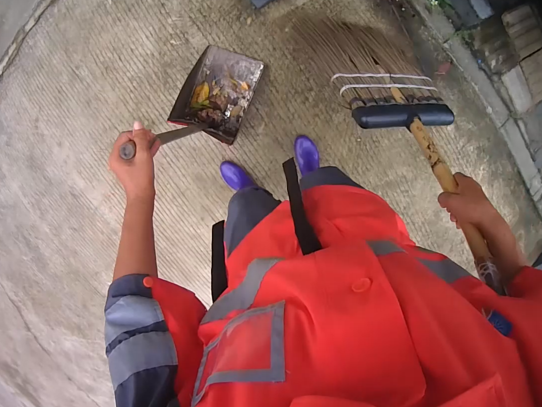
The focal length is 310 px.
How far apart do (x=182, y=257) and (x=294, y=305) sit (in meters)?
1.262

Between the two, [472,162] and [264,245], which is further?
[472,162]

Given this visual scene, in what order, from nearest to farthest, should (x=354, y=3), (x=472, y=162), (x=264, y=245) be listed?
(x=264, y=245), (x=354, y=3), (x=472, y=162)

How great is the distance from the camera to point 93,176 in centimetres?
125.3

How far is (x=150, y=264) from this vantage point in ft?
1.289

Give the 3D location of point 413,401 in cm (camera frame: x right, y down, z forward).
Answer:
(8.7, 12.1, 14.5)

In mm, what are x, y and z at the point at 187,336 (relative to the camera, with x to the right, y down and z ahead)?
(-92, 145, 305)

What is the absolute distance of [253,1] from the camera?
0.981m

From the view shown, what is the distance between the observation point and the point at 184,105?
3.646 ft

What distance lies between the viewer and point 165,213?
52.98 inches

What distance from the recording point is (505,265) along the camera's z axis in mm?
328

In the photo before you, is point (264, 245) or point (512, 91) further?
point (512, 91)

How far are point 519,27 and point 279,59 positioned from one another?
1224 mm

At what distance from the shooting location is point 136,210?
39.9 cm

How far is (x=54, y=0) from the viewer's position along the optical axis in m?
0.939

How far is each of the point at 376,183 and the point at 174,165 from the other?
2.874ft

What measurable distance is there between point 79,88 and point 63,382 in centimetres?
225.5

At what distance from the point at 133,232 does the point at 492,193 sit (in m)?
1.639

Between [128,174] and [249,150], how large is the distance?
0.856 m

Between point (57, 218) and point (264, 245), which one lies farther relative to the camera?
point (57, 218)

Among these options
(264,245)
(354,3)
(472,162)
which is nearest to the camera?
(264,245)

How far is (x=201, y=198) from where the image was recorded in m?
1.298

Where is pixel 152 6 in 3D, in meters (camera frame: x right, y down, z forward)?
(-0.484, -0.801, 0.993)
